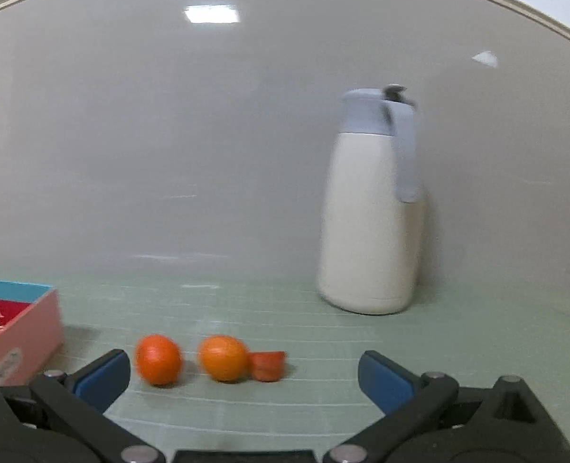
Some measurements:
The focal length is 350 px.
Q: Along the viewing direction, how far away is the table seen at (443, 342) (cm)? Number only.
A: 34.6
Q: What distance separates the spot at (351, 21) from the camera (cm)? Number only.
A: 47.3
Q: How far away from the viewer does the spot at (224, 268) sit (cm)? Number only.
A: 53.0
Q: What's the distance to the spot at (441, 211) from the camera position (cm)? Number only.
A: 52.2
Q: Looking at this photo, is the spot at (414, 79) or the spot at (316, 390) farther from where the picture was taken?
A: spot at (414, 79)
